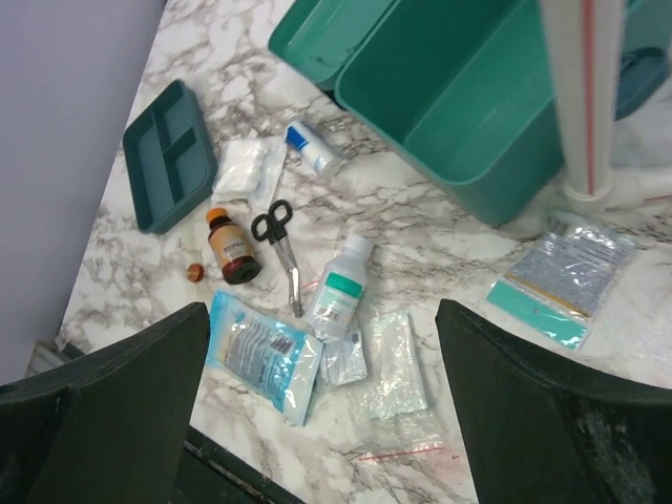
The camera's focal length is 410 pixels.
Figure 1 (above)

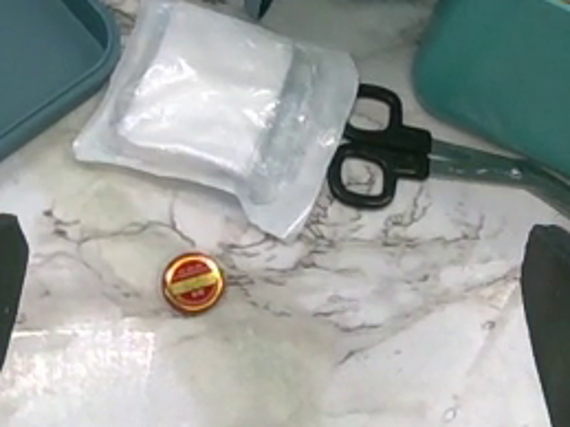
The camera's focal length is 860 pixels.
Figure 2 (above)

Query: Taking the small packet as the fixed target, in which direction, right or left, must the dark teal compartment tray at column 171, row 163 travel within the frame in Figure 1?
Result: right
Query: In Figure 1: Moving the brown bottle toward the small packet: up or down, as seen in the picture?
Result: down
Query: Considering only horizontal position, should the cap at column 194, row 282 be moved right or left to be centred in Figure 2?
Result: right
